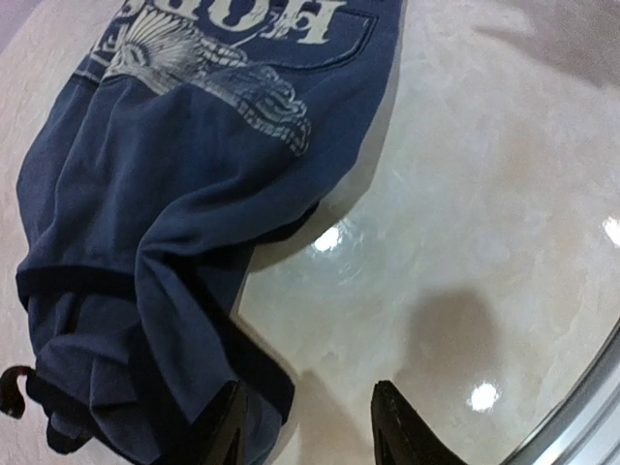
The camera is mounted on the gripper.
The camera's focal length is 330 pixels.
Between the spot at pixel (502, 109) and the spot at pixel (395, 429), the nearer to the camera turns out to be the spot at pixel (395, 429).
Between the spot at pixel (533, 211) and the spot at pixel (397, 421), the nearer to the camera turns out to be the spot at pixel (397, 421).
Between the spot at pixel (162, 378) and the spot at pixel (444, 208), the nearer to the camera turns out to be the spot at pixel (162, 378).
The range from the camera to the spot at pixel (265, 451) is 122 millimetres.
